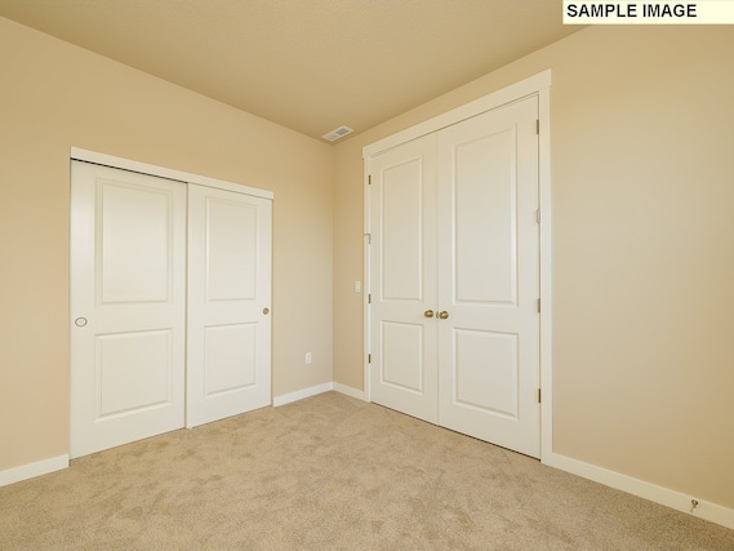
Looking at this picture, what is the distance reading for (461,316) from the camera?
2792mm

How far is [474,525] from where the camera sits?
1.70 m

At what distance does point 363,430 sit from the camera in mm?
2784

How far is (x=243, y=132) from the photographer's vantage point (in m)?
3.16

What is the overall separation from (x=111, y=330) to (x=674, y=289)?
3652 mm

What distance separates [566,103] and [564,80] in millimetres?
161

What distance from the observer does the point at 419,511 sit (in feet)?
5.87

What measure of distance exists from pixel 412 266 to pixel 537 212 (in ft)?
3.73

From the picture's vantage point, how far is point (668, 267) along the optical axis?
1927 millimetres

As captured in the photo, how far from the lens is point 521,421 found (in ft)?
8.03

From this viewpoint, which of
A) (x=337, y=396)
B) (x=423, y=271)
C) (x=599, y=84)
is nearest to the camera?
(x=599, y=84)

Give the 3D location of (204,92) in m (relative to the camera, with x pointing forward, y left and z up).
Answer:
(2.84, 1.44, 1.61)

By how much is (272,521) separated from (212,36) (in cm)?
297

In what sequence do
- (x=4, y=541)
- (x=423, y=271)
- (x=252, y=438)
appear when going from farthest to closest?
(x=423, y=271)
(x=252, y=438)
(x=4, y=541)

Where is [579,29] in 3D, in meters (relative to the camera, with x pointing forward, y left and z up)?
(2.21, -1.37, 1.59)

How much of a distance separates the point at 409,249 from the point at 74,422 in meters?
2.91

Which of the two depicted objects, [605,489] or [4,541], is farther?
[605,489]

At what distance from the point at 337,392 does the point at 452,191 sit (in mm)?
2497

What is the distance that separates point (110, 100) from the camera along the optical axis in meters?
2.38

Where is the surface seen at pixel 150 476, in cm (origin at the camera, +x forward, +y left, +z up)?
(202, 137, -127)

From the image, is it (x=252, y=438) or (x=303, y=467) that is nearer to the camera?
(x=303, y=467)

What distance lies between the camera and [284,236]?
137 inches

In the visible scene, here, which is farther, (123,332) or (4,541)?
(123,332)
